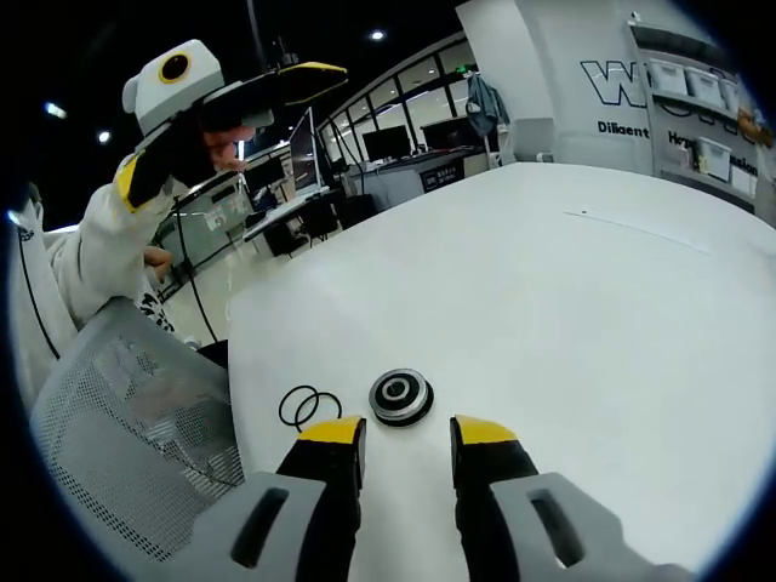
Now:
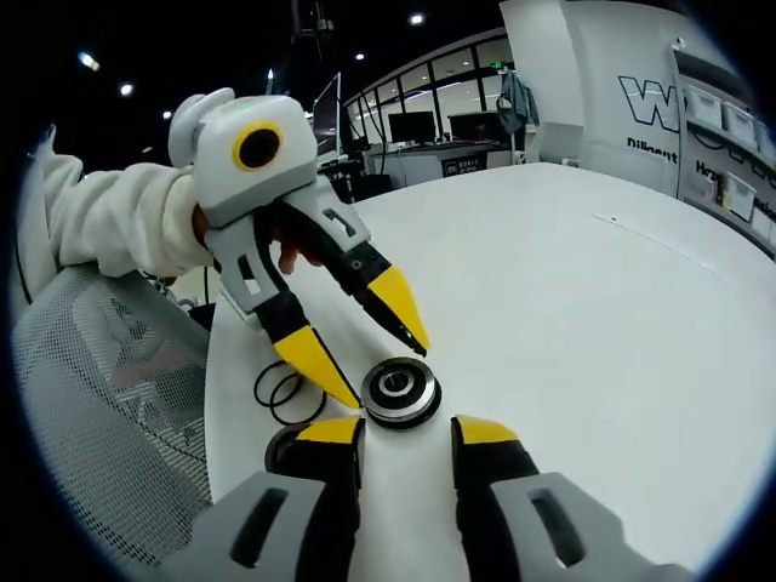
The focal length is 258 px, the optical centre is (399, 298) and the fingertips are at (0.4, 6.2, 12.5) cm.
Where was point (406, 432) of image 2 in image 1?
[406, 431]
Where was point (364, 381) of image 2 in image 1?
[370, 391]
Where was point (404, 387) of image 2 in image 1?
[402, 392]
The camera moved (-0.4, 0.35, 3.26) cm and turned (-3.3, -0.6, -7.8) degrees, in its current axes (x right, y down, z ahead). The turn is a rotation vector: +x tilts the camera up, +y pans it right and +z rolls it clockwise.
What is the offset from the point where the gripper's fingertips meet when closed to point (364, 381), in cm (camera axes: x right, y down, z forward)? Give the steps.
In image 1: (370, 391)
Lens distortion: too large to triangulate
Depth ≈ 14.1 cm
Right of the camera ≈ -2.0 cm
Down from the camera ≈ 4.7 cm
Offset = (right, down, depth) − fingertips = (-2.0, 4.7, 14.1) − (0.4, 6.2, 12.5) = (-2.4, -1.5, 1.6) cm
Would the fingertips close on that exact spot? no
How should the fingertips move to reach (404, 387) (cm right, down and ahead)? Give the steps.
In image 1: (402, 392)
Lens distortion: too large to triangulate
Depth ≈ 13.3 cm
Right of the camera ≈ 0.2 cm
Down from the camera ≈ 4.8 cm
Offset = (right, down, depth) − fingertips = (0.2, 4.8, 13.3) − (0.4, 6.2, 12.5) = (-0.2, -1.4, 0.8) cm
Would the fingertips close on that exact spot? maybe
